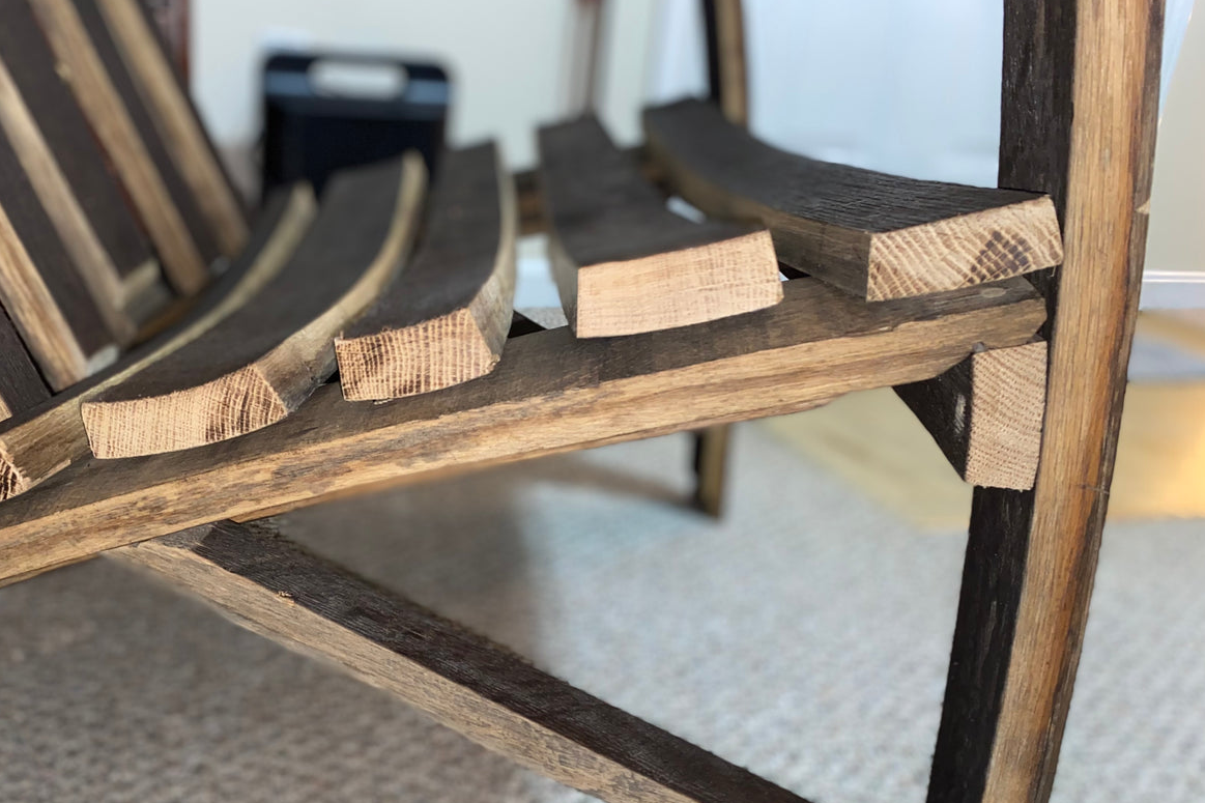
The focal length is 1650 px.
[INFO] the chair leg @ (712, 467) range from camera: 118.6 cm
